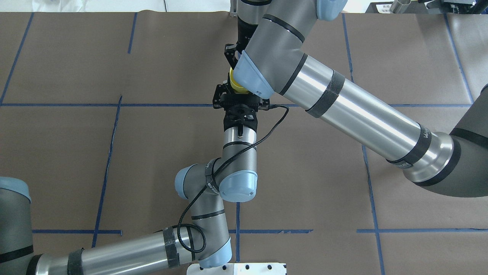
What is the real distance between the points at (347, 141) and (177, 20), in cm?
76.8
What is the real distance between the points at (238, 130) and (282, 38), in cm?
23.9
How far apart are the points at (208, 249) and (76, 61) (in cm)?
83.2
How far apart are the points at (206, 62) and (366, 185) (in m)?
0.673
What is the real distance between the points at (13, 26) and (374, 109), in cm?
128.0
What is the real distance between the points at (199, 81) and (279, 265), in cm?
63.2
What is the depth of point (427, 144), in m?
0.410
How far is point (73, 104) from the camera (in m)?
0.895
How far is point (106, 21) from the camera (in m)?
1.022
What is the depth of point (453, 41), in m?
0.998
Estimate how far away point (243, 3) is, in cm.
47.4
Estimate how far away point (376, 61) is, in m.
0.968
